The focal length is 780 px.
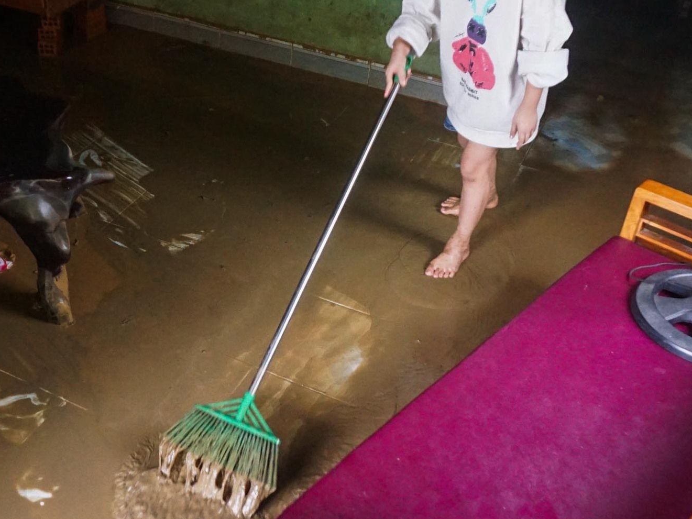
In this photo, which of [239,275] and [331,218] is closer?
[331,218]

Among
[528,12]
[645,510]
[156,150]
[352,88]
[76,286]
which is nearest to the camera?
[645,510]

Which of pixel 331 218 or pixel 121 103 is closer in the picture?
pixel 331 218

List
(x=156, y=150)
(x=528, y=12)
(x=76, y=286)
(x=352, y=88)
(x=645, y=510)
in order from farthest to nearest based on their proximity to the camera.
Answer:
(x=352, y=88), (x=156, y=150), (x=76, y=286), (x=528, y=12), (x=645, y=510)

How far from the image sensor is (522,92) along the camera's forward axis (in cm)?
235

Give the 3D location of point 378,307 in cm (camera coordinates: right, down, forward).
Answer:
(10, 15, 257)

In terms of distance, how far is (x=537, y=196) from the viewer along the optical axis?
3175mm

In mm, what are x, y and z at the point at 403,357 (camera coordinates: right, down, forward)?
(174, 296, 2406)

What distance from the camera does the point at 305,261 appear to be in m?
2.72

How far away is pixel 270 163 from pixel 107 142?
0.70m

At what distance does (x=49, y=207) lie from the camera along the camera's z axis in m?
2.17

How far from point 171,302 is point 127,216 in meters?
0.52

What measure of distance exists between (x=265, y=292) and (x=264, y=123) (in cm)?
117

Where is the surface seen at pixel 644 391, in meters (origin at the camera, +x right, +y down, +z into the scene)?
(0.69, 0.31, 1.86)

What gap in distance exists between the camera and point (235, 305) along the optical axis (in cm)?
252

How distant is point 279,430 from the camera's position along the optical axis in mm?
2150

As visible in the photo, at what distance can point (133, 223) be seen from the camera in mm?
2837

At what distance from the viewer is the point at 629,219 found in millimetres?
2281

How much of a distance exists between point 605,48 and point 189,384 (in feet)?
10.6

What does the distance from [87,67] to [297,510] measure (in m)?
2.89

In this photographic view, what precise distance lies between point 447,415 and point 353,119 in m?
2.05

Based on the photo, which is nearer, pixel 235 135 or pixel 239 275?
pixel 239 275

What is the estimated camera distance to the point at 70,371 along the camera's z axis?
88.9 inches
